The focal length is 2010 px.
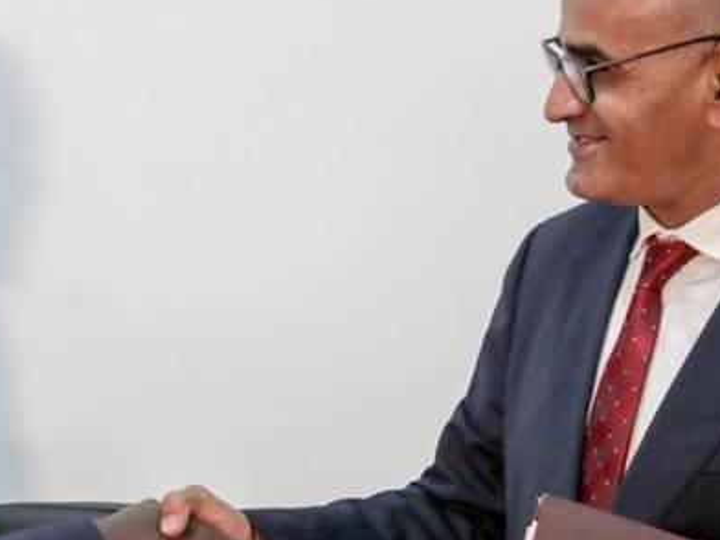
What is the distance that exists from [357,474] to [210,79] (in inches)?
23.0

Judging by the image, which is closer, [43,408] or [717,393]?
[717,393]

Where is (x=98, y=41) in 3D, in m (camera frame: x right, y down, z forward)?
(-0.36, -0.31, 2.75)

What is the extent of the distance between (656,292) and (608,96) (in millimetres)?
207

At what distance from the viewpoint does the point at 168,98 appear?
2.76 metres

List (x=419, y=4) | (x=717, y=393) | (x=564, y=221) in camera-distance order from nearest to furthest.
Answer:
(x=717, y=393) < (x=564, y=221) < (x=419, y=4)

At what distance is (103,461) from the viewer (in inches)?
110

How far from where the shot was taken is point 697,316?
2.07 m

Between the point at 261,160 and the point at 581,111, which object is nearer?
the point at 581,111

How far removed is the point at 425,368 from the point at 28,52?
0.70 m

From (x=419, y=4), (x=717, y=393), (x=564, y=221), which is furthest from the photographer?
(x=419, y=4)

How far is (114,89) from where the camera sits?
108 inches

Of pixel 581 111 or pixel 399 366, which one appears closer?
pixel 581 111

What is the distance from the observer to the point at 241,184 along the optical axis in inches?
109

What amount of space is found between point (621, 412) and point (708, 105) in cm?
32

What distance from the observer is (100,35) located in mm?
2746

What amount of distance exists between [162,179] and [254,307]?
22 cm

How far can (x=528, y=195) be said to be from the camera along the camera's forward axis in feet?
9.13

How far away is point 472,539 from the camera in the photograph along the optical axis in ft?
7.83

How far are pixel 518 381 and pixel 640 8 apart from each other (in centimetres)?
43

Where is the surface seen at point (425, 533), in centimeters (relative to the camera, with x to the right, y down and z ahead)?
(8, 31, 238)

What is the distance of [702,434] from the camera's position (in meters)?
1.95

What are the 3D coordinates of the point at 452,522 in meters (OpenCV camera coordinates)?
(0.11, 0.30, 2.39)
